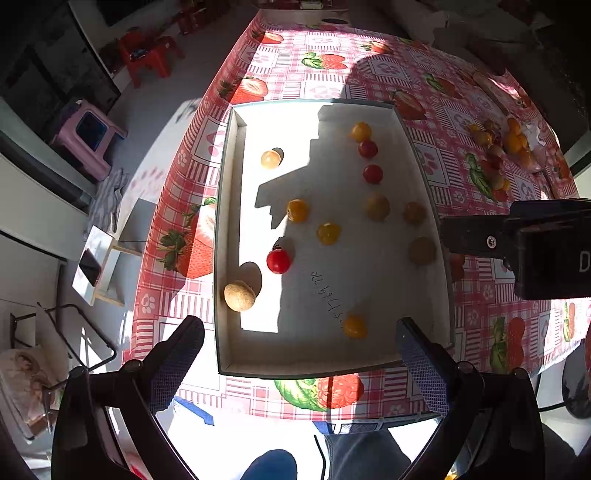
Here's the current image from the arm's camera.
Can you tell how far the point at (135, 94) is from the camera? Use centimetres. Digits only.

116.5

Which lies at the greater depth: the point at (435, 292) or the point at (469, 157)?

point at (469, 157)

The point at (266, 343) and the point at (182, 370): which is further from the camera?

point at (266, 343)

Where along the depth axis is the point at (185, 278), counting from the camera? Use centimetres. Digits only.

20.6

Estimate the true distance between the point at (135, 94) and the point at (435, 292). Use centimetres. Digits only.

220.3

